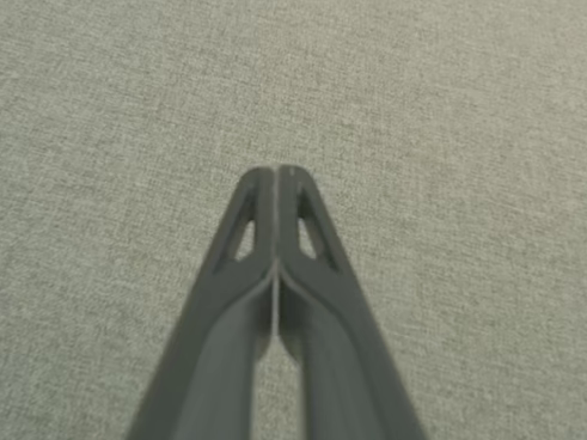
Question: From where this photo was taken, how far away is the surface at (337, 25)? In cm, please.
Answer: Maybe 24.6 centimetres.

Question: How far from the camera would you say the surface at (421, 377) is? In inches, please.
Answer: Roughly 6.6 inches.

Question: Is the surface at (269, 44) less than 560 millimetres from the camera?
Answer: yes

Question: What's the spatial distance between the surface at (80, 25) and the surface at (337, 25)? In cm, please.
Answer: approx 10.6 centimetres

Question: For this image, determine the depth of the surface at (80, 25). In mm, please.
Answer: Estimated at 209 millimetres.

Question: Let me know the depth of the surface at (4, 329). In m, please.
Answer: That's 0.146 metres.

